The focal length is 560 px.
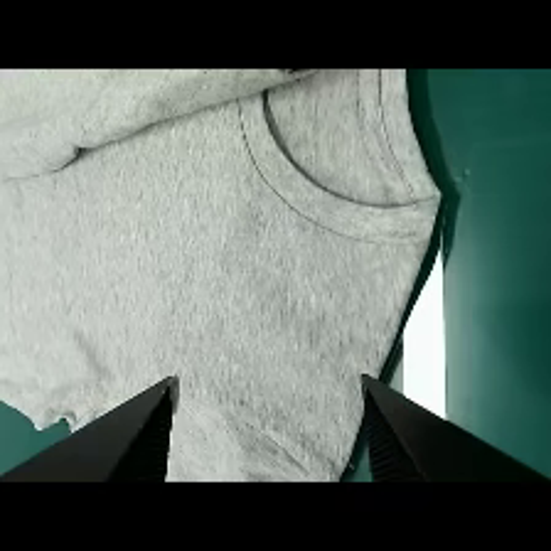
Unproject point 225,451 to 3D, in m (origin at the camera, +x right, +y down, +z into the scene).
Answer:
(-0.008, 0.081, 0.315)

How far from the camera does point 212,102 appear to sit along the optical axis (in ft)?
0.972

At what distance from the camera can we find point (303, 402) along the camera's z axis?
0.943ft

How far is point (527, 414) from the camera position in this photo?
231mm

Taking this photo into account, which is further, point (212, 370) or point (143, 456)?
point (212, 370)

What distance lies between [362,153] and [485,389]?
0.389ft

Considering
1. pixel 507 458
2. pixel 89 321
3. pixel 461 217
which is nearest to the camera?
pixel 507 458

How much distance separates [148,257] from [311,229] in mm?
111

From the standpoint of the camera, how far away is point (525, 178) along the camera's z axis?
22.4cm

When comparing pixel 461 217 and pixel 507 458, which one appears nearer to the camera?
pixel 507 458

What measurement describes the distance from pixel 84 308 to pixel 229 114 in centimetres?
16.8

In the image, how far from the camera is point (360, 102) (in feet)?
0.851

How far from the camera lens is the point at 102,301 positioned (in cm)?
37.2

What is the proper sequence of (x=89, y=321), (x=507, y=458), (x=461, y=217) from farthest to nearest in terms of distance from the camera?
(x=89, y=321), (x=461, y=217), (x=507, y=458)

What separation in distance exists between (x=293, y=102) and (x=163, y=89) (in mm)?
74

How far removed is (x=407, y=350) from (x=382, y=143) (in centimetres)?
9.5

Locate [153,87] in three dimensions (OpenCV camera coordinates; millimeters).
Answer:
(-46, -118, 305)

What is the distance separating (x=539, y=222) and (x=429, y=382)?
0.269 feet

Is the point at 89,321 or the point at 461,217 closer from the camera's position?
the point at 461,217

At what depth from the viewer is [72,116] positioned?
35.4 cm

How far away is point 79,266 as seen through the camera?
1.259 feet

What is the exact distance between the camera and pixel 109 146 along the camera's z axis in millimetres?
353

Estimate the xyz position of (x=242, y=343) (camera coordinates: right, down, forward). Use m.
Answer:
(0.002, 0.020, 0.304)
